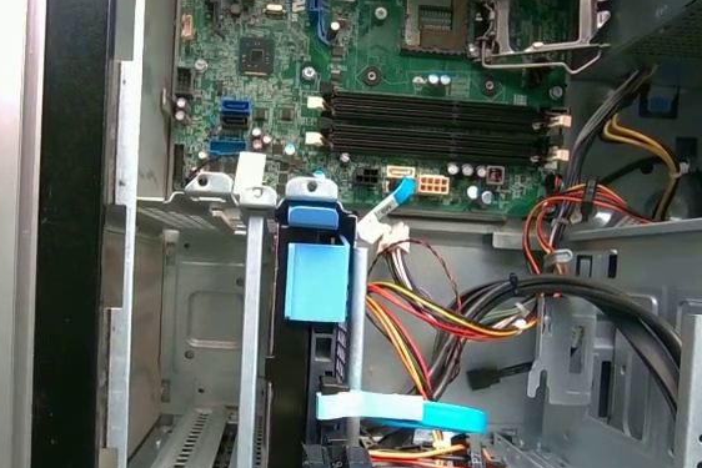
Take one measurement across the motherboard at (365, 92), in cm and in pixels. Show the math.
Real size: about 24.4 cm
Endpoints: (174, 86), (562, 99)
Size in pixels = sqrt((562 - 174)^2 + (99 - 86)^2) = 388 px
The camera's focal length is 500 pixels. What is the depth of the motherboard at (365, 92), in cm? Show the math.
Distance = focal length * real size / size in pixels = 500 * 24.4 / 388 = 31.4 cm
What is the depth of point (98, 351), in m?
0.149
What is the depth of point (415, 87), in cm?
30.8
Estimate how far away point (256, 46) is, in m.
0.302
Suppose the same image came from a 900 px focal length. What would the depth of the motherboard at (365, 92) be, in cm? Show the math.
Distance = focal length * real size / size in pixels = 900 * 24.4 / 388 = 56.6 cm
